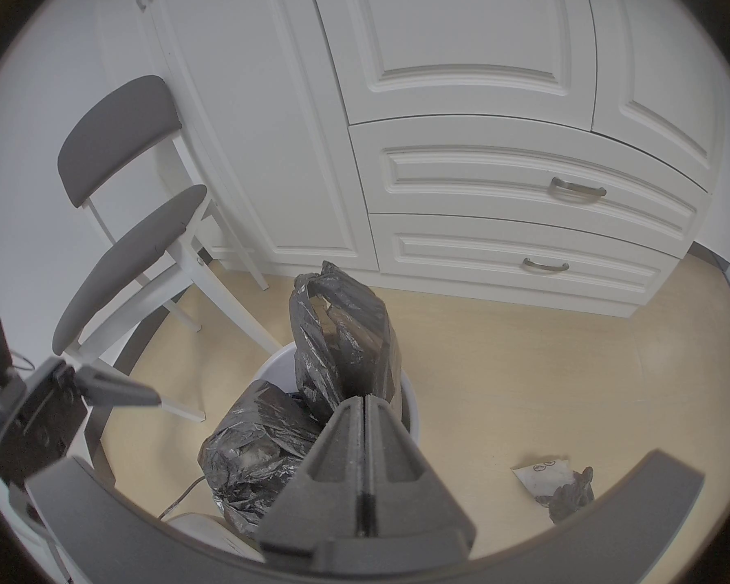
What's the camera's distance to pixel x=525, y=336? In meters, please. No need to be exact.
0.45 m.
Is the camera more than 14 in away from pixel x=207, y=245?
Yes.
